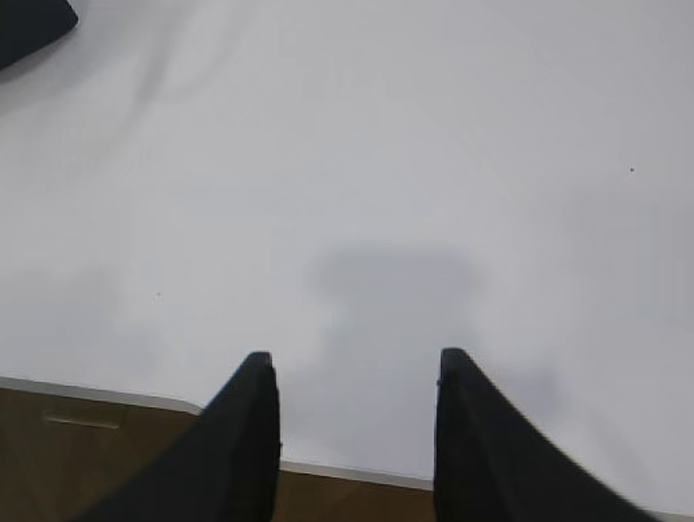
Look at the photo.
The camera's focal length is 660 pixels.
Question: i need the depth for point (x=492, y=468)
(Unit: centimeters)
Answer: 8.1 cm

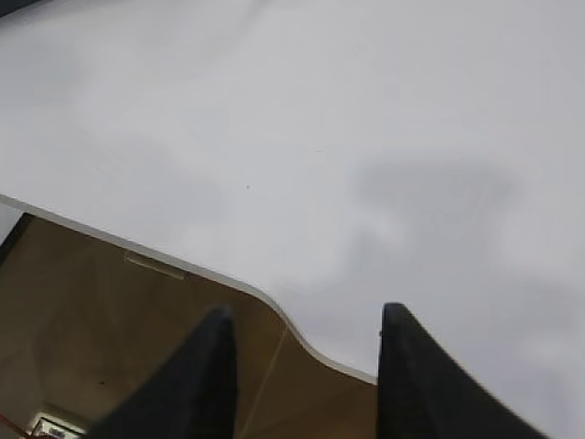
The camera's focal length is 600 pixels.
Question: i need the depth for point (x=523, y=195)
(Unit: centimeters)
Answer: 39.7 cm

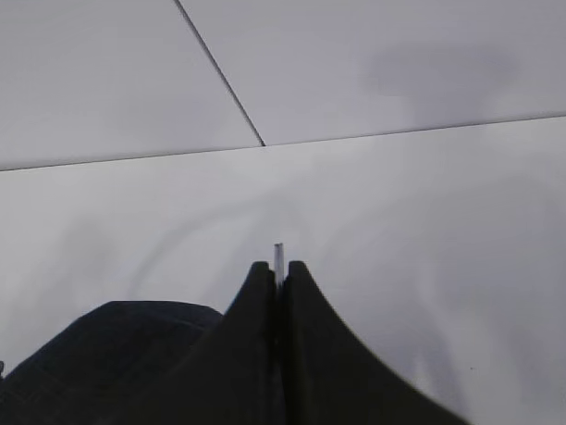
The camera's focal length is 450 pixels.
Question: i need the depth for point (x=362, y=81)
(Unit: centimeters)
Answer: 32.4 cm

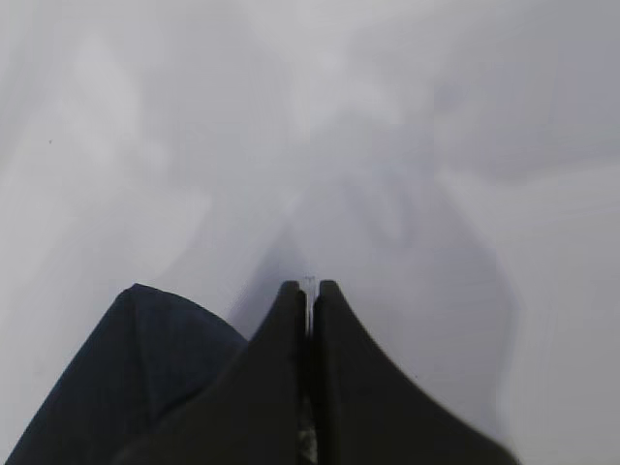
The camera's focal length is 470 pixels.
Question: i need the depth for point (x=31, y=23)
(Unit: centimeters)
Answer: 43.2 cm

